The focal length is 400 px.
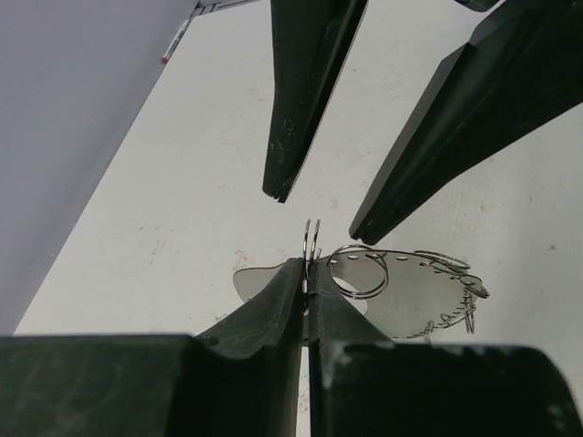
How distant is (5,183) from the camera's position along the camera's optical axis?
0.61 m

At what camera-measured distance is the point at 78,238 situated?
636 mm

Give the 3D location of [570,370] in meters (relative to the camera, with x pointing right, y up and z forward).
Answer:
(0.205, -0.112, 0.270)

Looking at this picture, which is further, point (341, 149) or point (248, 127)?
point (248, 127)

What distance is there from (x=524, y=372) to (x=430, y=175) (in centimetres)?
7.1

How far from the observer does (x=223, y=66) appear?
0.69 metres

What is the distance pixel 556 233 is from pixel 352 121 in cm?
26.4

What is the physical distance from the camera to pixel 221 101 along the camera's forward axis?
64.3 centimetres

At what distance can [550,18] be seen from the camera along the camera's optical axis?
0.06 meters

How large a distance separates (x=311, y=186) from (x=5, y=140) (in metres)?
0.47

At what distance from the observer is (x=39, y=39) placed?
637mm

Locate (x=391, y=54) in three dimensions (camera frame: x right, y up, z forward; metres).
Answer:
(0.134, 0.220, 0.520)

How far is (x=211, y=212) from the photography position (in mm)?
527

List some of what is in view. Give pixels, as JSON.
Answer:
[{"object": "small silver ring", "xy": [311, 238]}]

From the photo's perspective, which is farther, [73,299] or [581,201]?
[73,299]

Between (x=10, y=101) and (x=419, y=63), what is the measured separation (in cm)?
58.8

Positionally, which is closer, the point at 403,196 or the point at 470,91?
the point at 470,91

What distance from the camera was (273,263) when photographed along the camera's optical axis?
44.1 cm
